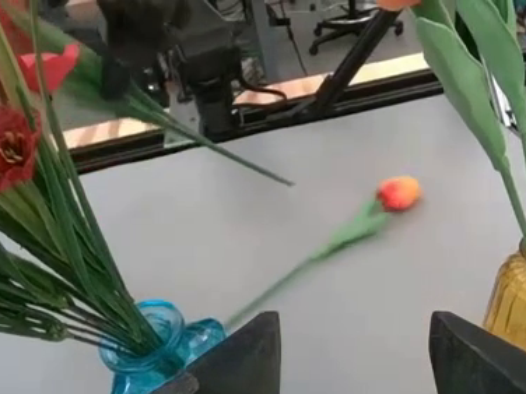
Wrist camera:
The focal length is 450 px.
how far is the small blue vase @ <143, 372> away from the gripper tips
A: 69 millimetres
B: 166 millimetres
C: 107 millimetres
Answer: B
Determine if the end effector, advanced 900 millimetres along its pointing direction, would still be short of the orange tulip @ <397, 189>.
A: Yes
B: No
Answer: B
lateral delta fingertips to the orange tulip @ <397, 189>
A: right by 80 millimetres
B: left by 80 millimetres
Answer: A
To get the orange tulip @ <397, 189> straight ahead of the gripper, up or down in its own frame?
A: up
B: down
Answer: B
